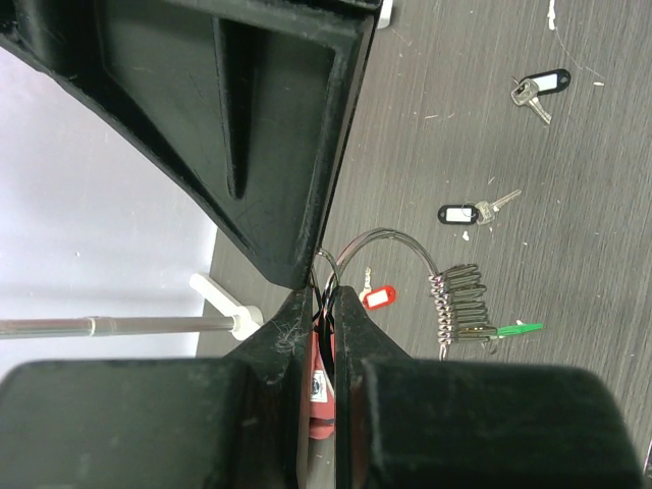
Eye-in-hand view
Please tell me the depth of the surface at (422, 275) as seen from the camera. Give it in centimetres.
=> The camera is 47.0 centimetres from the surface at (422, 275).
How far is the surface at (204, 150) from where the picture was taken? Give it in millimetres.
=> Close to 98 millimetres.
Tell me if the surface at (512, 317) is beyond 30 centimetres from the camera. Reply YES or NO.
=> YES
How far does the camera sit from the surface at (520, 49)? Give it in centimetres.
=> The depth is 41.2 centimetres.
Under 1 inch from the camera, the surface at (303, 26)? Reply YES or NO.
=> NO
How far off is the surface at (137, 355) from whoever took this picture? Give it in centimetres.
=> I'd estimate 75.2 centimetres.
